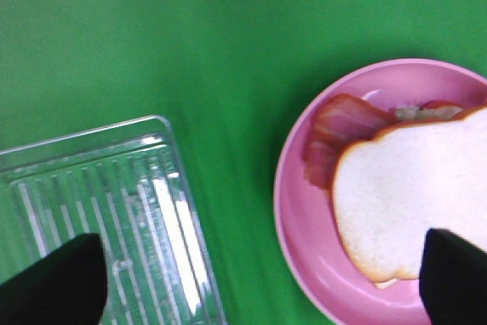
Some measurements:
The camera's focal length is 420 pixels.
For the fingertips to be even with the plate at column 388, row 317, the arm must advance 0.149 m.
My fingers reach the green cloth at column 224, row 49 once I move 0.026 m left, 0.031 m up and 0.215 m forward.
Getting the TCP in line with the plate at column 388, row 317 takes 0.096 m right and 0.158 m down.
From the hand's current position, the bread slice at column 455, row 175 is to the right.
